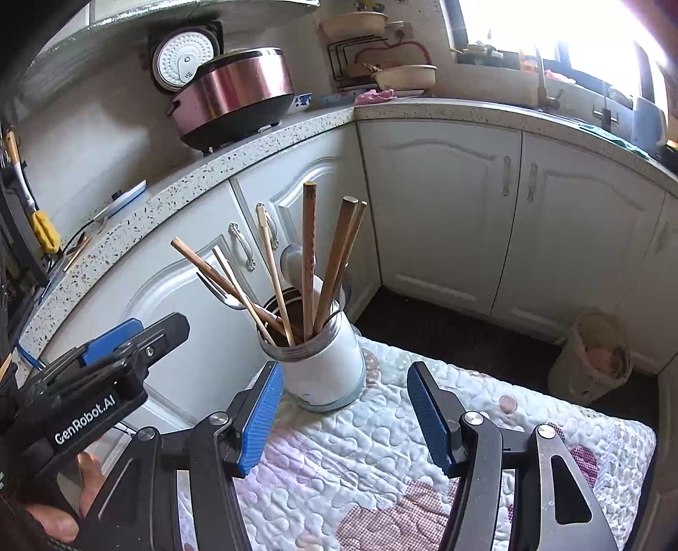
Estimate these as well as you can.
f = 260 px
| lens-to-white utensil holder at pixel column 322, row 373 distance (centimetres) | 25 |
| the point at column 229, row 172 depth estimate (centimetres) | 37 |
| the quilted cloth at pixel column 382, row 458 observed depth (centimetres) | 24 |
| estimated depth of the point at column 456, row 364 (centimetres) | 82 |
| distance from camera to the point at column 367, row 218 (centimetres) | 84 |
| the white utensil holder at pixel column 322, row 373 distance from the quilted cloth at pixel column 382, row 458 (centimetres) | 12 |
| the point at column 548, row 284 camera depth (centimetres) | 62 |
